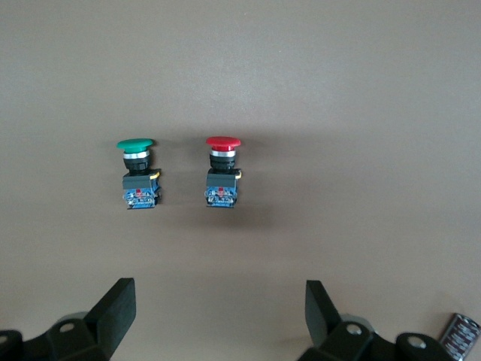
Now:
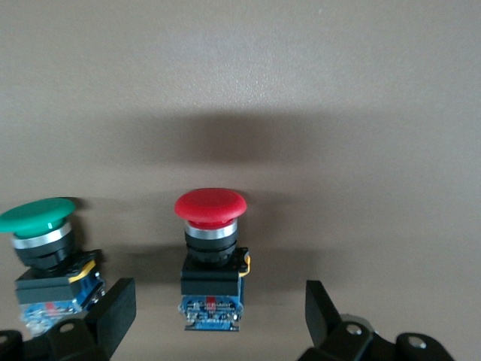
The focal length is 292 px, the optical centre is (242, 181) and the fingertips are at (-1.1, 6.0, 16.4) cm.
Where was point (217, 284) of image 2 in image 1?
[224, 180]
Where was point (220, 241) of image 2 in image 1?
[227, 158]
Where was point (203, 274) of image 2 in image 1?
[217, 175]
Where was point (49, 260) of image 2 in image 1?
[141, 166]
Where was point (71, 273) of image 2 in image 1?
[151, 174]
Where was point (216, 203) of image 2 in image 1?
[225, 140]
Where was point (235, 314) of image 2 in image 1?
[232, 198]
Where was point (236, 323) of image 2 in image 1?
[233, 203]
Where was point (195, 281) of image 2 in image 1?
[213, 179]
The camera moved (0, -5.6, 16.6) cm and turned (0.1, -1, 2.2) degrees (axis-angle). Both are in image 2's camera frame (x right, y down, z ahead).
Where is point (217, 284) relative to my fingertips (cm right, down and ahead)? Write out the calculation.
Same point in image 1: (224, 180)
Lens distortion: small
With the camera's turn undone = (224, 180) rotated by (-0.1, 1, -2.2) degrees = (229, 181)
Shift in y = 181 - 284 = -103 px
Pixels from centre = 181 - 181 = 0 px
Depth = (focal length * move down - pixels from centre * move ahead) / shift = (292 * (-5.6) - 0 * 16.6) / (-103) = (-1635.2 - 0) / (-103) = -1635.2 / (-103) = 15.9 cm
Right of the camera = (x - centre x) * depth / focal length = (217 - 242) * 15.9 / 292 = -1.4 cm
Down from the camera = (y - centre y) * depth / focal length = (284 - 181) * 15.9 / 292 = 5.6 cm
From the fingertips = (right, down, depth) - fingertips = (-1.4, 5.6, 15.9) - (-1.1, 6.0, 16.4) = (-0.3, -0.4, -0.5) cm
Between the fingers? yes
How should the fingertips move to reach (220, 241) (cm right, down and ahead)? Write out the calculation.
Same point in image 1: (227, 158)
Lens distortion: small
With the camera's turn undone = (227, 158) rotated by (-0.1, 1, -2.2) degrees = (231, 159)
Shift in y = 159 - 241 = -82 px
Pixels from centre = 159 - 181 = -22 px
Depth = (focal length * move down - pixels from centre * move ahead) / shift = (292 * (-5.6) - (-22) * 16.6) / (-82) = (-1635.2 - (-365.2)) / (-82) = -1270 / (-82) = 15.5 cm
Right of the camera = (x - centre x) * depth / focal length = (220 - 242) * 15.5 / 292 = -1.2 cm
Down from the camera = (y - centre y) * depth / focal length = (241 - 181) * 15.5 / 292 = 3.2 cm
From the fingertips = (right, down, depth) - fingertips = (-1.2, 3.2, 15.5) - (-1.1, 6.0, 16.4) = (-0.1, -2.8, -0.9) cm
Between the fingers? no
